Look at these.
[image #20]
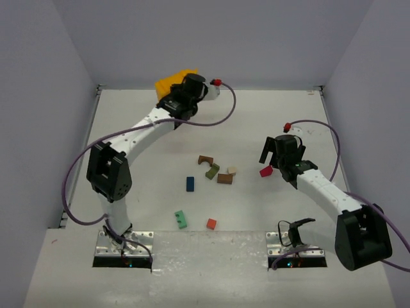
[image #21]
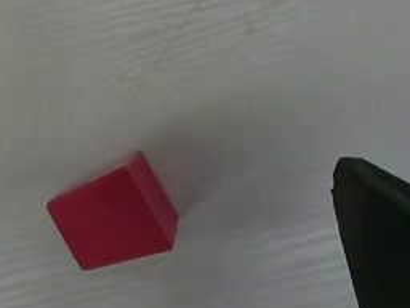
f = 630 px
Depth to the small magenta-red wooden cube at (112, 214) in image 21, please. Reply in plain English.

The small magenta-red wooden cube at (112, 214) in image 21 sits about 0.21m away.

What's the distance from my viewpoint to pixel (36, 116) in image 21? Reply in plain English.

0.23m, roughly.

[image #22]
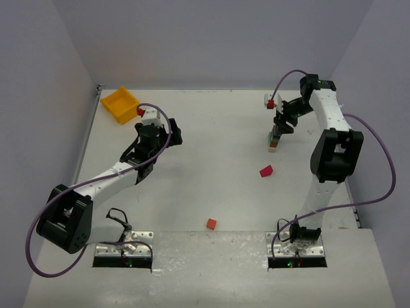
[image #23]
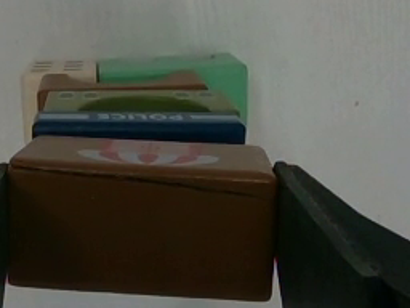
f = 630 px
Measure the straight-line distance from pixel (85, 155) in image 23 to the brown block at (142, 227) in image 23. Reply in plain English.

My estimate is 0.02m.

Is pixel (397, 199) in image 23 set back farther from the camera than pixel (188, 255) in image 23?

Yes.

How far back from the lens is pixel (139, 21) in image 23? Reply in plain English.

The depth is 0.26m.

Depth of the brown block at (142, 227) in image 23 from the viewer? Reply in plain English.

0.13m from the camera.

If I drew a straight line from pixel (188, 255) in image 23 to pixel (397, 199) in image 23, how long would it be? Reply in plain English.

I get 0.20m.

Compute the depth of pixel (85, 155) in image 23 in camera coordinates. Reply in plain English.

It's 0.14m away.

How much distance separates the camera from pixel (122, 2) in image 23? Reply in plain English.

Depth: 0.26m.

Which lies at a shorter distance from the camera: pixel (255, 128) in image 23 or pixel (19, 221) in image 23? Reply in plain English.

It looks like pixel (19, 221) in image 23 is nearer.

